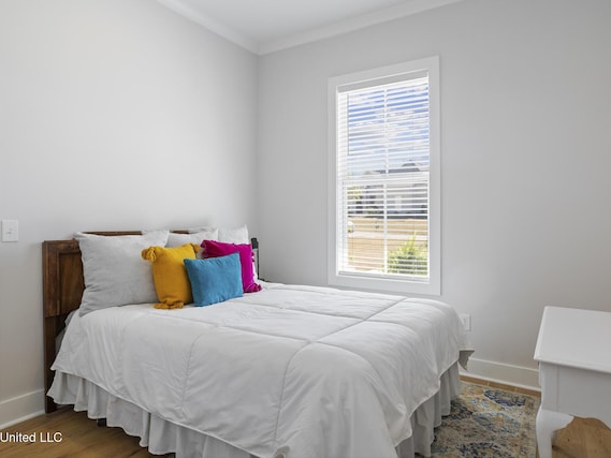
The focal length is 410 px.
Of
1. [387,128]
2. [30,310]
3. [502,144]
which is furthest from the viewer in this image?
[387,128]

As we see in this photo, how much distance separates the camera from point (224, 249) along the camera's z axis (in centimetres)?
290

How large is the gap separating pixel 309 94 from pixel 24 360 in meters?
3.00

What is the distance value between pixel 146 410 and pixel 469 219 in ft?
8.10

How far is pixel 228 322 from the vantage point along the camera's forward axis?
6.88 feet

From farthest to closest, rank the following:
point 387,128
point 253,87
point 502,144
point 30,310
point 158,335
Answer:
1. point 253,87
2. point 387,128
3. point 502,144
4. point 30,310
5. point 158,335

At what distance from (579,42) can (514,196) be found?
3.53 ft

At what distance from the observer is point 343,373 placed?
1.48m

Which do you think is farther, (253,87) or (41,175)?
(253,87)

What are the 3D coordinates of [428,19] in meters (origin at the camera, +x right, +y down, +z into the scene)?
(0.97, -1.65, 3.24)

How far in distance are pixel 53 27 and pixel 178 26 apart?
3.43 ft

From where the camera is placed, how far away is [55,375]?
2506 millimetres

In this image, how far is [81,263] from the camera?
8.66ft

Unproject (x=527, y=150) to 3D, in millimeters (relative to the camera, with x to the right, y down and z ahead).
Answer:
(1557, -549, 2878)

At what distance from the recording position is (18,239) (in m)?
2.42

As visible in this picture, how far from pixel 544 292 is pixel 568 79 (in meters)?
1.44

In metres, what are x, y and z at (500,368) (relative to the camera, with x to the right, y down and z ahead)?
(1.42, 1.01, 2.98)

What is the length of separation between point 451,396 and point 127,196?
2.56 meters

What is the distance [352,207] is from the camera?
12.2 ft

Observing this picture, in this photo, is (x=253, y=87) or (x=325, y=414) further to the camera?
(x=253, y=87)

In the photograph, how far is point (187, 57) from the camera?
346 centimetres

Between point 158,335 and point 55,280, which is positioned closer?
point 158,335

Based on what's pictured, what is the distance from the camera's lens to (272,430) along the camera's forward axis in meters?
1.55
